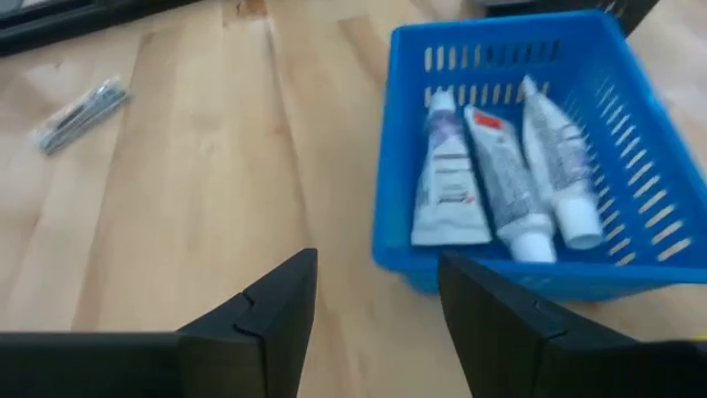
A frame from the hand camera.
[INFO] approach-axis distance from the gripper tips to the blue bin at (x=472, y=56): 132 mm.
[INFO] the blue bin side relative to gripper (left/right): Right.
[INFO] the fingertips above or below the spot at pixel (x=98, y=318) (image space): Above.
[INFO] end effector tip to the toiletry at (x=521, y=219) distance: 88 mm.
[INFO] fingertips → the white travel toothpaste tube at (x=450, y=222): 80 mm.
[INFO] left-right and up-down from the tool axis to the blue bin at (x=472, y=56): 61 mm right and 61 mm up.
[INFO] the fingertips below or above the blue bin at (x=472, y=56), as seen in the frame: Below.
